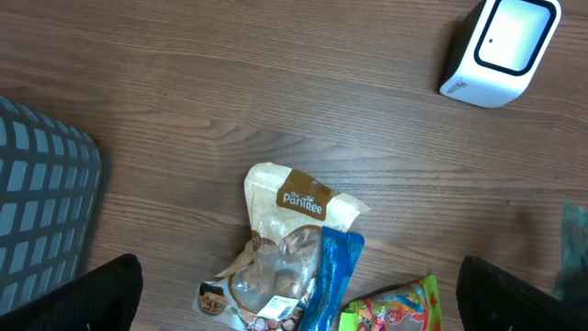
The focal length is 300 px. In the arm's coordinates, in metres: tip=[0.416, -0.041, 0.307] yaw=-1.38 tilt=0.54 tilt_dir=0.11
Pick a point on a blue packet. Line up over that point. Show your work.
Blue packet: at (342, 244)
Spot straight below the gripper: (282, 213)
Gap right in the picture ~ 0.076 m
Gap up in the picture ~ -0.038 m
Picture right, in the arm's axes = (cos(yaw), sin(yaw)) = (cos(-1.38), sin(-1.38)) = (0.190, -0.982)
Picture up, in the arm's axes = (-sin(yaw), cos(yaw)) = (0.982, 0.190)
Move = gap right * picture right + gap up * picture up = 0.076 * (0.190, -0.982) + (-0.038) * (0.982, 0.190) = (-0.023, -0.082) m
Target = tip + move = (0.416, -0.041) + (-0.023, -0.082) = (0.393, -0.123) m
Length of the move = sqrt((-0.023)**2 + (-0.082)**2) = 0.085 m
Lined up before moving (within 0.02 m)? 0.085 >= 0.02, so no
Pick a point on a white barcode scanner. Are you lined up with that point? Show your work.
White barcode scanner: at (503, 37)
Spot straight below the gripper: (282, 213)
Gap right in the picture ~ 0.260 m
Gap up in the picture ~ 0.214 m
Picture right, in the arm's axes = (cos(yaw), sin(yaw)) = (cos(-1.38), sin(-1.38)) = (0.190, -0.982)
Picture up, in the arm's axes = (-sin(yaw), cos(yaw)) = (0.982, 0.190)
Move = gap right * picture right + gap up * picture up = 0.260 * (0.190, -0.982) + 0.214 * (0.982, 0.190) = (0.260, -0.215) m
Target = tip + move = (0.416, -0.041) + (0.260, -0.215) = (0.676, -0.256) m
Length of the move = sqrt(0.260**2 + (-0.215)**2) = 0.337 m
Lined up (within 0.02 m)? 0.337 >= 0.02, so no
